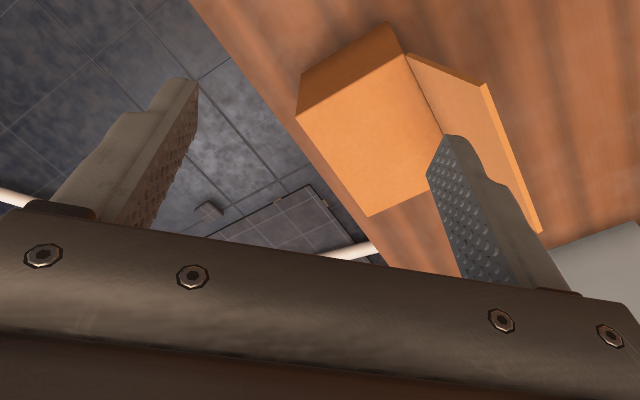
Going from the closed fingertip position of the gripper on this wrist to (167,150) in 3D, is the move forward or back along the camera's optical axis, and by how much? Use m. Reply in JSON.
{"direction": "back", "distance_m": 0.038}

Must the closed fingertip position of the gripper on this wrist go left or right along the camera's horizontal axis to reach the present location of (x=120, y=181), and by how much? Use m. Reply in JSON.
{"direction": "left", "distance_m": 0.045}

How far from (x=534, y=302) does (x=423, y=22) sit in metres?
0.365

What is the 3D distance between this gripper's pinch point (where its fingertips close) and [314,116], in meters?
0.185

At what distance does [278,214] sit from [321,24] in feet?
3.956

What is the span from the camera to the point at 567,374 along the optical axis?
0.200 feet

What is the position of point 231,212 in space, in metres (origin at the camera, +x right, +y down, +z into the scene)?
(-0.349, 0.049, 1.570)

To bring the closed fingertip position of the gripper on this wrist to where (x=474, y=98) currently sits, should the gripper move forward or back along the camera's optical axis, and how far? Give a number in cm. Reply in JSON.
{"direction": "forward", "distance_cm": 8.0}

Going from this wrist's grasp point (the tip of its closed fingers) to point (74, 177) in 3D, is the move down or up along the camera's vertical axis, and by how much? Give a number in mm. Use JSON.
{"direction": "down", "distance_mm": 21}

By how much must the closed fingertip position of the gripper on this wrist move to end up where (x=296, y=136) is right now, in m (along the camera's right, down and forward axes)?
(-0.027, -0.047, 0.305)

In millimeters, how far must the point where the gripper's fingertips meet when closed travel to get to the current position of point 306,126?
190

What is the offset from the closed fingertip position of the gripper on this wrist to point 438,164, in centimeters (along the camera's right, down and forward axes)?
(4.5, 1.2, 0.1)

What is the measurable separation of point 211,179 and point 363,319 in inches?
58.00

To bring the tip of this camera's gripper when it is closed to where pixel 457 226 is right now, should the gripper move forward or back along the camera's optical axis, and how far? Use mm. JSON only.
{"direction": "back", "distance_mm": 23}

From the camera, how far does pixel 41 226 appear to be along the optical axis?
6.0 centimetres

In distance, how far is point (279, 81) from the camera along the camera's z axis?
16.36 inches

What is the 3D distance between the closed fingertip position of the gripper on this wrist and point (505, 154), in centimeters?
14.4

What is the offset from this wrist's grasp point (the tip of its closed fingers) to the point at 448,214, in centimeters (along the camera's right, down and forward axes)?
(4.3, 3.1, -1.5)

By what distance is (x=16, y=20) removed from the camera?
1.137 meters

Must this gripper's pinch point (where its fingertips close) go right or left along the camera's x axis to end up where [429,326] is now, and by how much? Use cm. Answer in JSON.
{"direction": "right", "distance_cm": 1.7}
